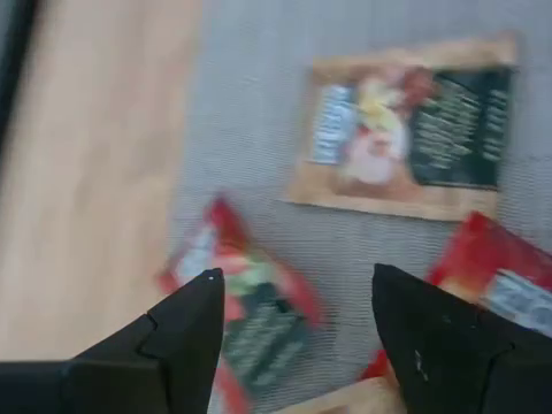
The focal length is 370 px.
Please tell me the depth of point column 535, row 132 as seen from the camera. Answer in cm. Reply in plain English. About 12.0 cm.
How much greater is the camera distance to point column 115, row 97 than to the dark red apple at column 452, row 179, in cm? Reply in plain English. I can't find the dark red apple in this picture.
What's the range from the camera to the red sachet at column 247, row 301, in cm? Reply in plain English. That's 14.5 cm.
